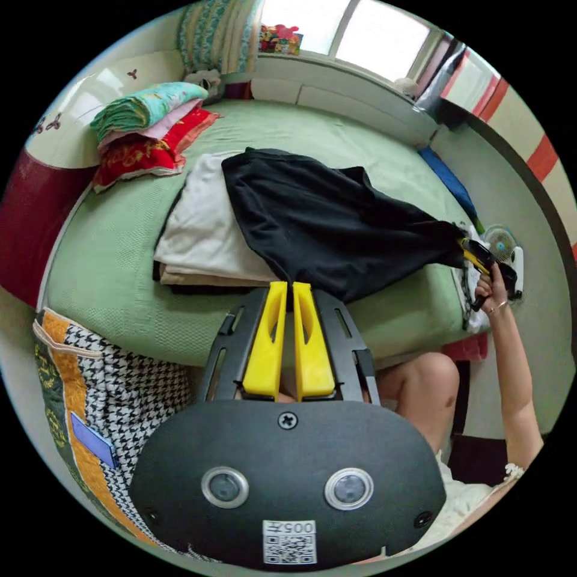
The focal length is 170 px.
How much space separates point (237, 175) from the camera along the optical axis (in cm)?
28.7

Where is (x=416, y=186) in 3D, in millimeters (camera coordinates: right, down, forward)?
(659, -583, 641)

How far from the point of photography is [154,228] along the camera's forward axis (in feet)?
1.062

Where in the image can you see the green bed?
(109, 264)

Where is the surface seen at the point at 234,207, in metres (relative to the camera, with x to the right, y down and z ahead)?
(-0.110, -0.165, 0.282)

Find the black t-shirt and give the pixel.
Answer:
(325, 222)

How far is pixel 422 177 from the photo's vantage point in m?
0.729

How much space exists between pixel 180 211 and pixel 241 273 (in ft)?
0.573

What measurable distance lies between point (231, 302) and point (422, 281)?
53.3cm

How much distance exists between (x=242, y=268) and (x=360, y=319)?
277 mm

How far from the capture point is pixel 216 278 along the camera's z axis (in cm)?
28.3

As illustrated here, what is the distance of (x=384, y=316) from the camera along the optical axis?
37.8 centimetres

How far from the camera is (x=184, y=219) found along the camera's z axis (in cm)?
25.6

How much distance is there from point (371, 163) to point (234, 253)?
31.72 inches

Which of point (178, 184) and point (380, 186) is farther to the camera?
point (380, 186)

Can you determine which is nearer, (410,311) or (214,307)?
(214,307)

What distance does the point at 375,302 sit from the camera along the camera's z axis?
1.256ft

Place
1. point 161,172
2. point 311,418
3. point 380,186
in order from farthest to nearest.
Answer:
point 380,186 → point 161,172 → point 311,418

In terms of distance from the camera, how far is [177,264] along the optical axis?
256mm
